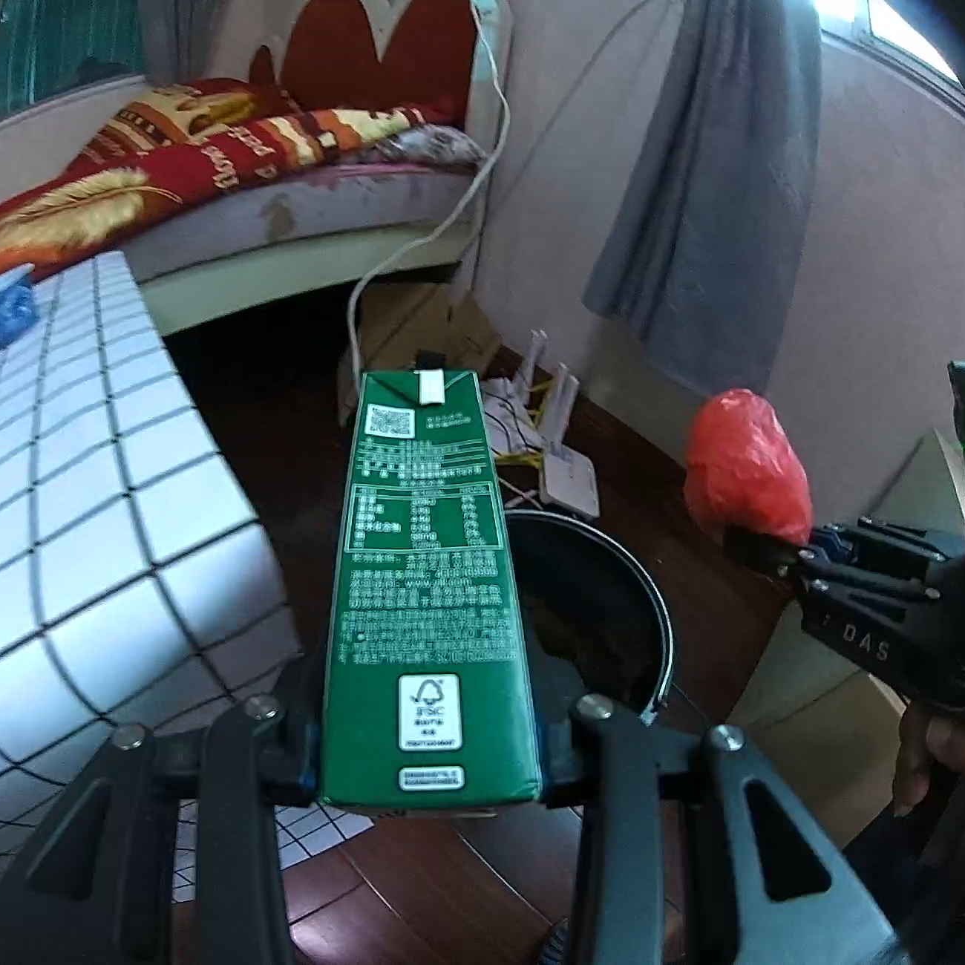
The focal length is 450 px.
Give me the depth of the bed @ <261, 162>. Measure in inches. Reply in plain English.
The bed @ <261, 162> has a depth from the camera of 19 inches.
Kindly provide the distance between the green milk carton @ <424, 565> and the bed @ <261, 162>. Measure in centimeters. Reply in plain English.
In the real scene, the green milk carton @ <424, 565> and the bed @ <261, 162> are separated by 68 centimeters, point to point.
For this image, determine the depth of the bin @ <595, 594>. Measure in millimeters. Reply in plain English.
The bin @ <595, 594> is at a depth of 442 millimeters.
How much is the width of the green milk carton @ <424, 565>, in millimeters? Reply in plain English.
Edge to edge, the green milk carton @ <424, 565> spans 38 millimeters.
